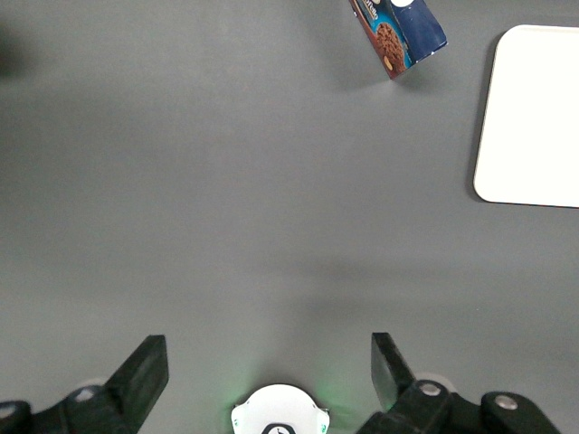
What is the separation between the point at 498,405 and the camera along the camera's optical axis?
9.4cm

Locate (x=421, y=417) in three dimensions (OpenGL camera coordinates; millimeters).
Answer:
(33, -50, -89)

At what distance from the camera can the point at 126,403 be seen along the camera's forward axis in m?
0.112

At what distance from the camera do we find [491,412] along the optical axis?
92 millimetres

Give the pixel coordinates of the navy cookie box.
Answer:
[398, 31]

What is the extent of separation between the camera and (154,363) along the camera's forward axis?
0.136 meters

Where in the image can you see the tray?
[533, 118]

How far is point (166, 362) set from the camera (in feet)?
0.490

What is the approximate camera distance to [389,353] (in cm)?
12.8

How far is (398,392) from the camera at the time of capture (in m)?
0.112

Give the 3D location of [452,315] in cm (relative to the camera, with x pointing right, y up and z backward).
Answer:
(27.0, -15.7, -58.6)

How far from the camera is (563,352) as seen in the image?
61.1 cm
